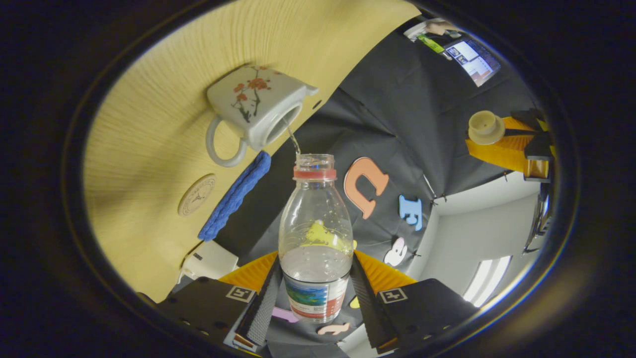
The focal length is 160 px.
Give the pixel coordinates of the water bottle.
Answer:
(316, 238)

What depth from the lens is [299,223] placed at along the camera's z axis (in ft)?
0.334

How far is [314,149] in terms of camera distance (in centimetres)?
77.9

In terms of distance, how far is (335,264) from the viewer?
9.6cm

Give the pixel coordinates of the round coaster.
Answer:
(197, 194)

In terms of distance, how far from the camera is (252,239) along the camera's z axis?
0.593 m

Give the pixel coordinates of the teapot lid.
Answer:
[484, 126]

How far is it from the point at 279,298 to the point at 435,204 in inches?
66.37

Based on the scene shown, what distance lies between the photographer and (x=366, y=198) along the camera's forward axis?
34.99 inches

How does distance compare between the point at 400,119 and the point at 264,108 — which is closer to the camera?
the point at 264,108

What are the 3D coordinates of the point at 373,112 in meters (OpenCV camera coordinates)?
(0.375, -0.544, 0.940)

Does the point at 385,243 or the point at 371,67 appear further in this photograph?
the point at 385,243

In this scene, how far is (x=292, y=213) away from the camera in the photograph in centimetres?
10.6

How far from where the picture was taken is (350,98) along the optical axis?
91.1cm

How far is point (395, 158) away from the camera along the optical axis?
3.416 feet

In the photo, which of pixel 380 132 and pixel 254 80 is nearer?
pixel 254 80

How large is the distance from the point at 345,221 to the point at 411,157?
1.284m

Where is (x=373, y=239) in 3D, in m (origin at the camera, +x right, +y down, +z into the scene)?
(0.334, 0.391, 0.879)

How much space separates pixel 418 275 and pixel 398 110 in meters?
2.649

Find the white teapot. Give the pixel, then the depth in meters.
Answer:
(256,110), 0.060 meters

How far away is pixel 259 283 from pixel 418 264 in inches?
105.80
